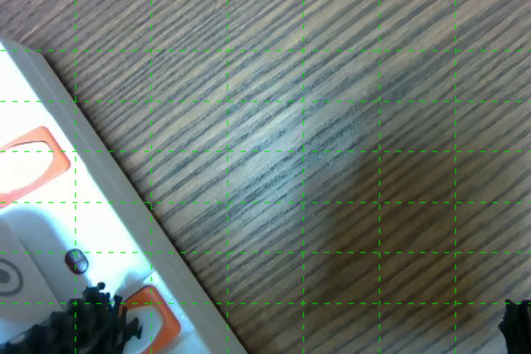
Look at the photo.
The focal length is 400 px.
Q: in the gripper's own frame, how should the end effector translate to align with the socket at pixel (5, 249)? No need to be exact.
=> Left: 70 millimetres; up: 19 millimetres
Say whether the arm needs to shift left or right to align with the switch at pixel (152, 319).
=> Left
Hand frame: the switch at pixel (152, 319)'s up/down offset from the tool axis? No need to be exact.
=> Down: 7 millimetres
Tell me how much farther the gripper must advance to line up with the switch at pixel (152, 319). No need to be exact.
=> 6 millimetres
